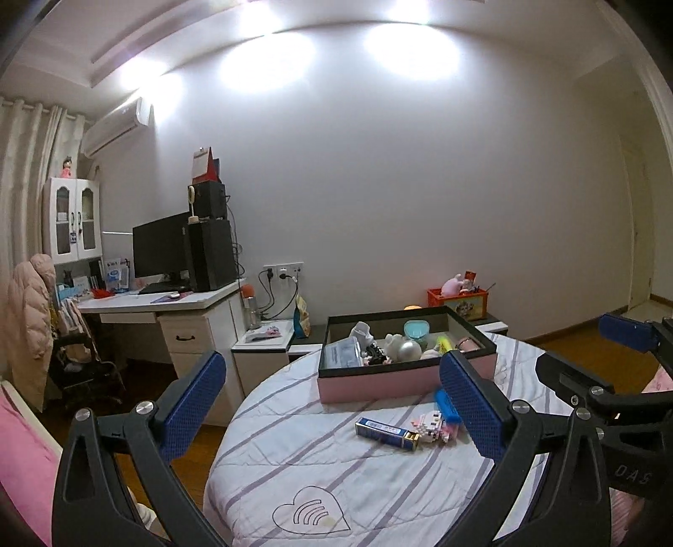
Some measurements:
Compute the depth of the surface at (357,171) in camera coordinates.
4.6 ft.
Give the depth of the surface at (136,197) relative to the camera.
4.9 ft.
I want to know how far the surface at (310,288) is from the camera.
5.0 ft.
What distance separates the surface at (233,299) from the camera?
4.4 ft.
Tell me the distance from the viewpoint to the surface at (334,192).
4.7 ft.
